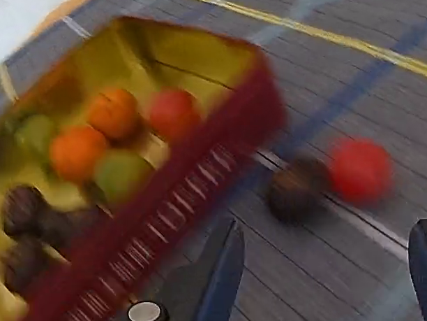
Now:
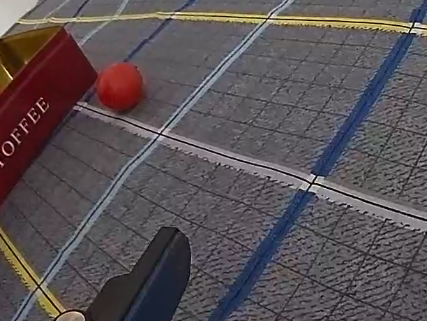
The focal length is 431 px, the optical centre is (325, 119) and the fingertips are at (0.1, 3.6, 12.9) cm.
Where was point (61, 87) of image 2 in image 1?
[248, 132]
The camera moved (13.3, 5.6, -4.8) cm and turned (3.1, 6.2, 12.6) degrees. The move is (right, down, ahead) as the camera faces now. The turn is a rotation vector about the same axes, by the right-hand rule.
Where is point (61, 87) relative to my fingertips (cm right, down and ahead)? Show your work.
Match in image 1: (248, 132)
Lens distortion: too large to triangulate
Depth by eye ≈ 27.4 cm
Right of the camera ≈ -19.5 cm
Down from the camera ≈ -2.4 cm
Offset = (right, down, depth) − fingertips = (-19.5, -2.4, 27.4) − (0.1, 3.6, 12.9) = (-19.6, -6.0, 14.5) cm
If I closed now, would that point be between the fingertips? no
